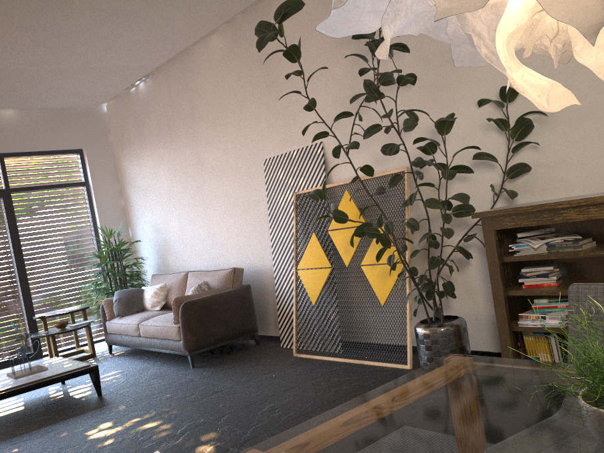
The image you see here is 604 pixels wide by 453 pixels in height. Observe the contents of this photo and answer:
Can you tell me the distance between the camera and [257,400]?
453 cm

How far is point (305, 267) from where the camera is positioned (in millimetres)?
5779

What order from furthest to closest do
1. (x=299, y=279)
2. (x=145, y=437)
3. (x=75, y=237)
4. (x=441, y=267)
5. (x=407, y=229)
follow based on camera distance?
(x=75, y=237)
(x=299, y=279)
(x=407, y=229)
(x=441, y=267)
(x=145, y=437)

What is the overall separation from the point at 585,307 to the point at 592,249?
1.60m

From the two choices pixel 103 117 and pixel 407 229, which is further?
pixel 103 117

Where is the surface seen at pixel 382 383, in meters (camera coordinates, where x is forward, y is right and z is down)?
(4.41, 0.61, 1.18)

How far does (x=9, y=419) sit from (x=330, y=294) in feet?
10.2

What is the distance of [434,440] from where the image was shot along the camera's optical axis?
148 cm

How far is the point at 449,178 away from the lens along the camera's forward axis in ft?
13.2

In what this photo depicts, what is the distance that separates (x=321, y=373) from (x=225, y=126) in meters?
3.22

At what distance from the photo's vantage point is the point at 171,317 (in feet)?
21.5

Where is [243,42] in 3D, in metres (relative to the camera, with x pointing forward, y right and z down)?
(6.41, -0.63, -1.96)

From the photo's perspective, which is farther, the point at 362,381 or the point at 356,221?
the point at 356,221

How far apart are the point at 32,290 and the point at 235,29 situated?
4.78 metres

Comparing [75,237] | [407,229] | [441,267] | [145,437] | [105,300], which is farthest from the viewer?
[75,237]

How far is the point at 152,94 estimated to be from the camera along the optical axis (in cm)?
808

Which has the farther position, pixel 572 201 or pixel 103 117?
pixel 103 117

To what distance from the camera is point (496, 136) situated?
4.29 m

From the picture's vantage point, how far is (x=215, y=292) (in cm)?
647

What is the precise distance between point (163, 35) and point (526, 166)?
3.98 metres

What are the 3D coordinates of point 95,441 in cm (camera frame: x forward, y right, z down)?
(423, -148, 154)

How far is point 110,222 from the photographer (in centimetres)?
911

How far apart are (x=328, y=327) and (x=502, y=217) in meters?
2.37
